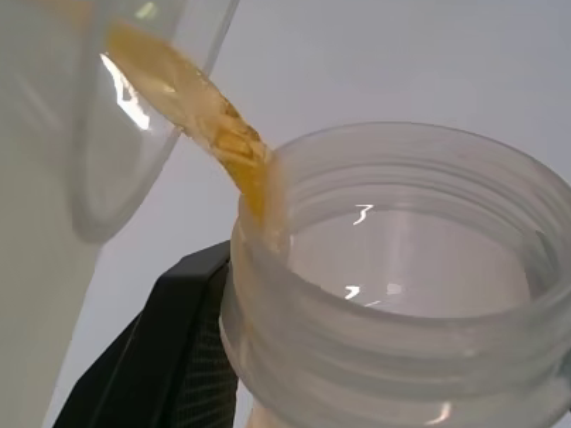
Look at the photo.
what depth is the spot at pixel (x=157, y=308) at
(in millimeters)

73 mm

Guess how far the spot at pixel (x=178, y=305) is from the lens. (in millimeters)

73 mm

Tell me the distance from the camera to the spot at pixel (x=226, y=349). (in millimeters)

76 mm

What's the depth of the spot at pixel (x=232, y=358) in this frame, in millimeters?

77 mm

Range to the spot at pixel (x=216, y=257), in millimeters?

82 mm

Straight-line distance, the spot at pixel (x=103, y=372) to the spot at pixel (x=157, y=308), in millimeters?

10 mm

